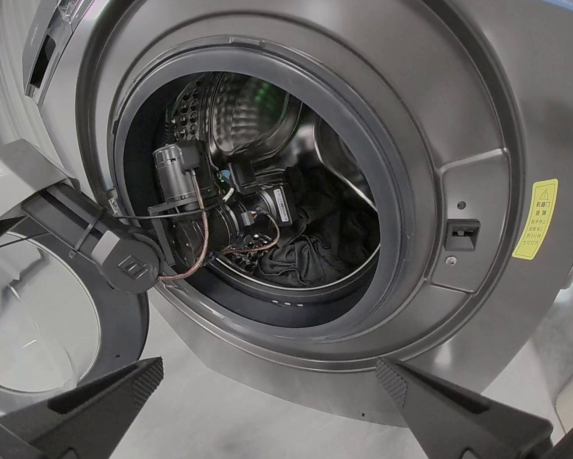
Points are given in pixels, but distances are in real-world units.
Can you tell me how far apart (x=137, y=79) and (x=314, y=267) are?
0.314 meters

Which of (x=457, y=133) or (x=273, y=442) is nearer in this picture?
(x=457, y=133)

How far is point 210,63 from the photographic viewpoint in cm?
12.4

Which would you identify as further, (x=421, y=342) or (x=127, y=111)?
(x=421, y=342)

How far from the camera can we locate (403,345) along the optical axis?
8.11 inches

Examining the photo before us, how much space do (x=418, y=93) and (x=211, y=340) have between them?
461 mm

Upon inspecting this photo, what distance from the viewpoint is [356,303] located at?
0.671ft

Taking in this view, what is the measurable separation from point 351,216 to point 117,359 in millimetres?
477

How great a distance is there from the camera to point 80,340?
24.3 centimetres

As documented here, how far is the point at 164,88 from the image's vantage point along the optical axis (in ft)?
0.497

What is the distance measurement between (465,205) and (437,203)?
1.8 cm

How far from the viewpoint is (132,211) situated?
0.252m

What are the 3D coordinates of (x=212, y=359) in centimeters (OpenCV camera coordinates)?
(-17.3, 31.1, 47.4)

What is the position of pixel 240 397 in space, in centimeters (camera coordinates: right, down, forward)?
(-11.0, 42.7, 48.4)

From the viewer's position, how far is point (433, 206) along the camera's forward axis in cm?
13.1

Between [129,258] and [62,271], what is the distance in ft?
0.560

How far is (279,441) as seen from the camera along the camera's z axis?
1.225ft

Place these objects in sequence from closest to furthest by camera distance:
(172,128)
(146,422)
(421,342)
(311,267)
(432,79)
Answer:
1. (432,79)
2. (421,342)
3. (172,128)
4. (311,267)
5. (146,422)

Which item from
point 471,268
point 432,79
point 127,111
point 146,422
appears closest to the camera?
point 432,79

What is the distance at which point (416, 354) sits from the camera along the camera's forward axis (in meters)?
0.200

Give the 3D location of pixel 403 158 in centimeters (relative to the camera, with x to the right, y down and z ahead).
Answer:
(6.8, -4.2, 12.4)

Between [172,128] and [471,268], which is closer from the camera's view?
[471,268]

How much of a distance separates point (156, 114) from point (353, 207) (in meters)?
0.328
